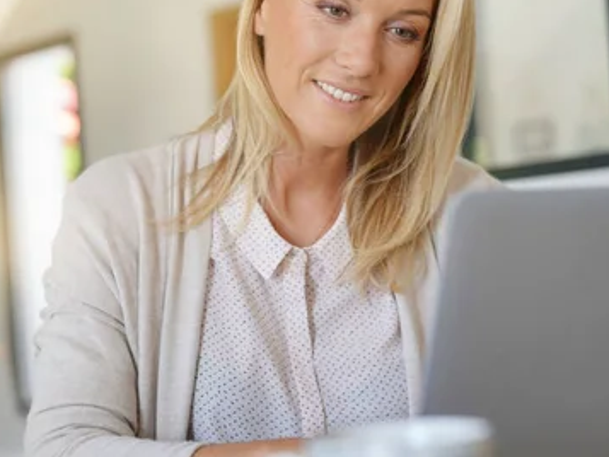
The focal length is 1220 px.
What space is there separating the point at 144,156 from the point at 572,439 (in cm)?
71

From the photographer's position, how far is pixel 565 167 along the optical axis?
3.44 metres

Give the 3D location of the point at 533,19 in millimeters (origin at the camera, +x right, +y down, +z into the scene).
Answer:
(654, -598, 3494)

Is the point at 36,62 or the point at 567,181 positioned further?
the point at 36,62

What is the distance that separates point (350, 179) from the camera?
1.40m

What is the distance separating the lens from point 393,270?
130cm

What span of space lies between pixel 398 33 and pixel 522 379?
27.0 inches

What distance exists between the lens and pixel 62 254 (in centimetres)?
123

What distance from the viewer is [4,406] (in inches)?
169

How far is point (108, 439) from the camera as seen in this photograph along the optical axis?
42.0 inches

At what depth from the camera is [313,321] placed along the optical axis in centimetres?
130

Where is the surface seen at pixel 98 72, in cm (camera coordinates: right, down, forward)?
(-72, -55, 423)

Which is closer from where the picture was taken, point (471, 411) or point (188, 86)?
point (471, 411)

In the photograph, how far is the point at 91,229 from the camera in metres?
1.24

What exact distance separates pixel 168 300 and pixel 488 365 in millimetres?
589

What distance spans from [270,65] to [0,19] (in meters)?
3.21

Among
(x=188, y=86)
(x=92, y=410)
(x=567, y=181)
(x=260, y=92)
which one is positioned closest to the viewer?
(x=92, y=410)

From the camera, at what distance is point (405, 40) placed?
1344 mm

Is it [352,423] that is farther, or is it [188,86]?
[188,86]

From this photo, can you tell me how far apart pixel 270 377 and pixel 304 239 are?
177 mm

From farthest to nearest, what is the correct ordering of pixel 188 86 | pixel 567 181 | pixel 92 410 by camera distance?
pixel 188 86, pixel 567 181, pixel 92 410

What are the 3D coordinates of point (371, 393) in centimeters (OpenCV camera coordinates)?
(7, 17, 128)

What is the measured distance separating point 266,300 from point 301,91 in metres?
0.24
